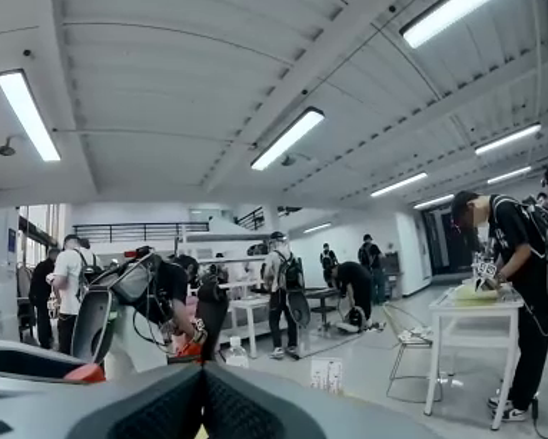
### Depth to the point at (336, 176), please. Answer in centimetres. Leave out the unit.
448.3

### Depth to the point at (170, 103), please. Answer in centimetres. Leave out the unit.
193.8

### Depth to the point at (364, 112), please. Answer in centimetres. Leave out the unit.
270.8

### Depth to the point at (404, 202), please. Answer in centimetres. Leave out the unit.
531.2

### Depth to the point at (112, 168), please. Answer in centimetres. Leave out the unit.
256.8

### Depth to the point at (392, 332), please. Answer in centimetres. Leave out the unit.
298.6

